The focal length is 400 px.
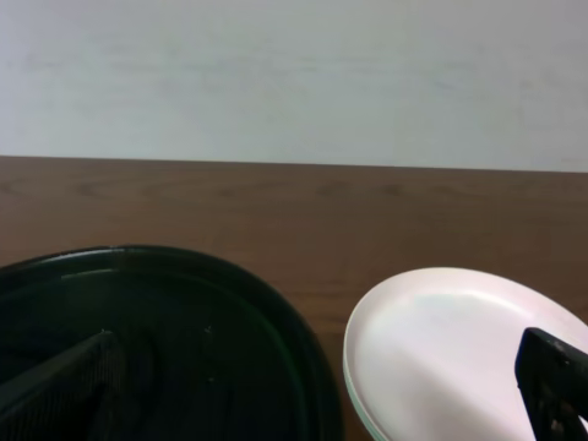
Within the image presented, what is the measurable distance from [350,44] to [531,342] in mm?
516

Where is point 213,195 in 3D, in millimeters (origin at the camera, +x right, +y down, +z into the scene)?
(-106, -33, 534)

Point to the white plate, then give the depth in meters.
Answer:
(463, 344), 0.304 meters

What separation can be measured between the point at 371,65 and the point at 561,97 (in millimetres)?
277

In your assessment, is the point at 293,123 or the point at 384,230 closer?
the point at 384,230

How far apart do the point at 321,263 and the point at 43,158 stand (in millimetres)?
503

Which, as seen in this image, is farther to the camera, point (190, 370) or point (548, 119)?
point (548, 119)

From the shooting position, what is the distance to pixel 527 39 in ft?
1.672

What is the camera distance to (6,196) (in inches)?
20.79

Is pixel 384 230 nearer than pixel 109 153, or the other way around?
pixel 384 230

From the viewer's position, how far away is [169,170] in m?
0.600

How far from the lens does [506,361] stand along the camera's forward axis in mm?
290

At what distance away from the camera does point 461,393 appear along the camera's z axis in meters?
0.271

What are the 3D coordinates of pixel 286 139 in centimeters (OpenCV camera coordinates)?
(-1.1, -12.4, 60.5)

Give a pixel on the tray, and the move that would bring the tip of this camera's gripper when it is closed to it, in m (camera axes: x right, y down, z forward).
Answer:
(169, 319), offset (-0.107, 0.047, 0.240)

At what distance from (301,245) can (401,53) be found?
305 mm

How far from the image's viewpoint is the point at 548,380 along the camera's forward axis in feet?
0.265

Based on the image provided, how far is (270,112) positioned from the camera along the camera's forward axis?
0.585 metres

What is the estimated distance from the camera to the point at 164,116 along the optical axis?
1.969 ft
